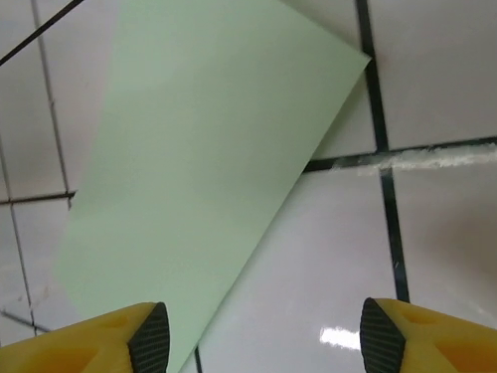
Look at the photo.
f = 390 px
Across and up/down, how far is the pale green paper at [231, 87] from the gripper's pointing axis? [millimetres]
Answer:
12 mm to the left, 37 mm up.
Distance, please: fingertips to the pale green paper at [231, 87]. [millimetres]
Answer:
Approximately 85 mm.
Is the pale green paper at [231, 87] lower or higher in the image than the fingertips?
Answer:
Higher.
